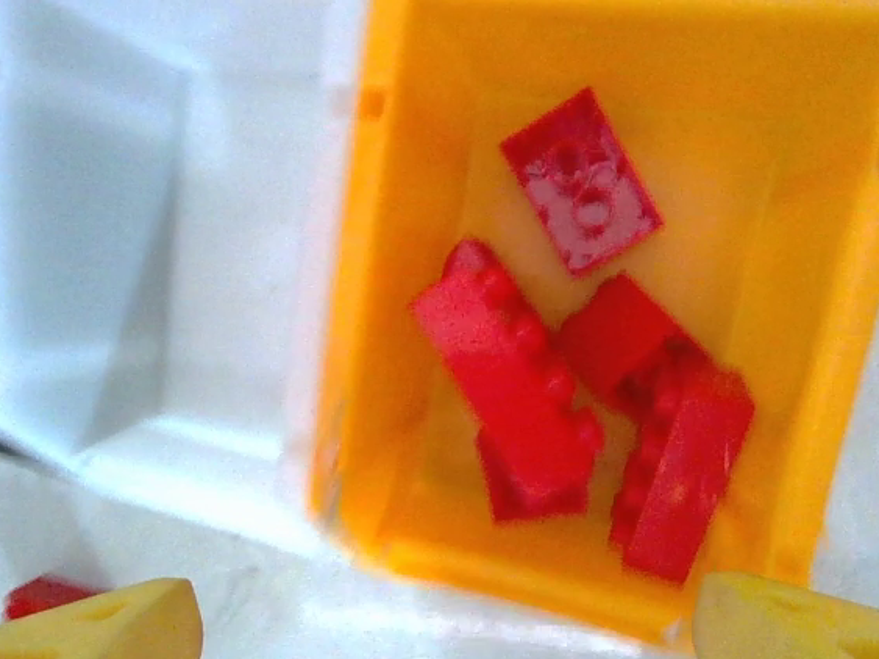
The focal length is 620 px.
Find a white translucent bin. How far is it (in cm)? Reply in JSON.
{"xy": [158, 139], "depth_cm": 24.4}
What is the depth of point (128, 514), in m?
0.29
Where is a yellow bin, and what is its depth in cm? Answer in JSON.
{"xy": [773, 124], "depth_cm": 17.6}
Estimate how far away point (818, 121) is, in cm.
15.2
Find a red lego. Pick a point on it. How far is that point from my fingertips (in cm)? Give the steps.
Where the fingertips would meet: at (444, 608), depth ~ 9.3 cm
Red lego: at (569, 160), depth ~ 18.9 cm
Forward = object depth - fingertip depth = 18.9 - 9.3 = 9.6 cm
Right of the fingertips ~ 4.0 cm
Down from the fingertips ~ -10.2 cm
Total distance = sqrt(forward**2 + right**2 + down**2) = sqrt(9.6**2 + 4.0**2 + (-10.2)**2) = 14.6 cm
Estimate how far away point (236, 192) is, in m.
0.25
